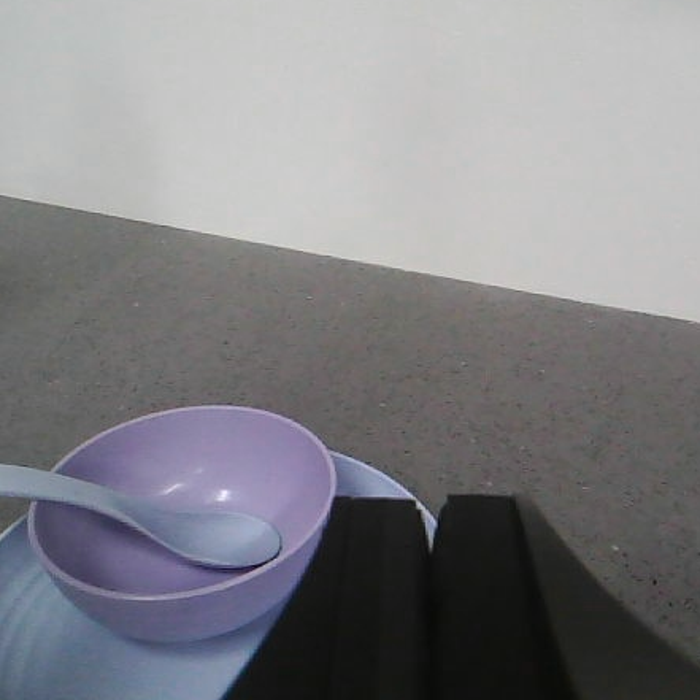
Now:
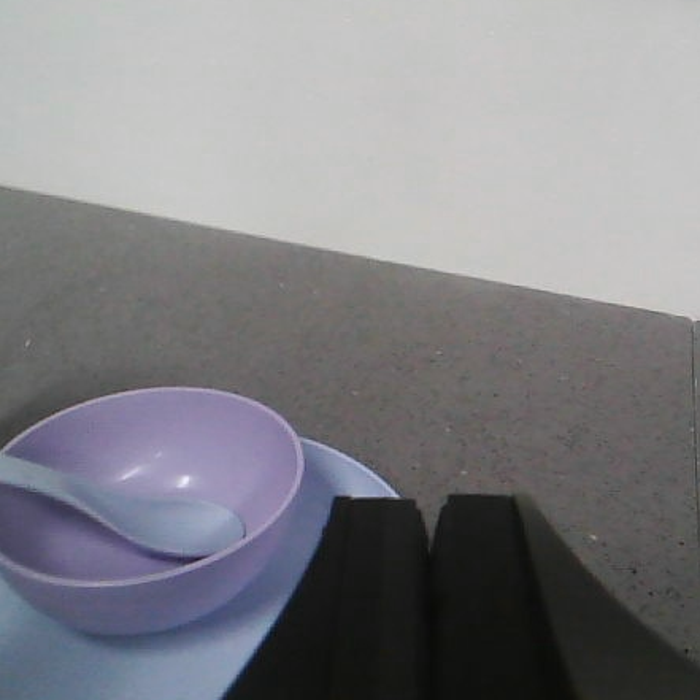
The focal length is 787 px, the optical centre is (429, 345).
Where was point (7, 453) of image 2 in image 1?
[59, 471]
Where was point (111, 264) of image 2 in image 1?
[147, 278]
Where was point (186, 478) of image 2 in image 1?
[225, 492]
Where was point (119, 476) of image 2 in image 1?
[162, 491]
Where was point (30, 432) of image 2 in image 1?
[80, 450]
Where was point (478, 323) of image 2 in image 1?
[501, 333]
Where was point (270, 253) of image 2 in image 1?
[298, 264]
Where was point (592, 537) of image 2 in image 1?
[614, 547]
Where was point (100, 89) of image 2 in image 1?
[134, 107]
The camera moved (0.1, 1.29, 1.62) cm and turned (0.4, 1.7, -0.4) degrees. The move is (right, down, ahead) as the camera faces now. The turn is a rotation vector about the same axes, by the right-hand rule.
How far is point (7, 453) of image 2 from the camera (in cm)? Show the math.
In image 1: (59, 471)
Lens distortion: small
Without the rotation = (59, 471) rotated by (-0.4, -1.7, 0.4) degrees = (29, 476)
Disparity in y = 476 - 453 = 23 px
Pixels from centre = 476 - 345 = 131 px
Depth = (focal length * move down - pixels from centre * move ahead) / disparity = (787 * 1.29 - 131 * 1.62) / 23 = (1015.23 - 212.22) / 23 = 803.01 / 23 = 34.9 cm
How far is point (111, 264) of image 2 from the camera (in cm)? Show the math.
In image 1: (147, 278)
Lens distortion: small
Without the rotation = (147, 278) rotated by (-0.4, -1.7, 0.4) degrees = (121, 281)
Disparity in y = 281 - 264 = 17 px
Pixels from centre = 281 - 345 = -64 px
Depth = (focal length * move down - pixels from centre * move ahead) / disparity = (787 * 1.29 - (-64) * 1.62) / 17 = (1015.23 - (-103.68)) / 17 = 1118.91 / 17 = 65.8 cm
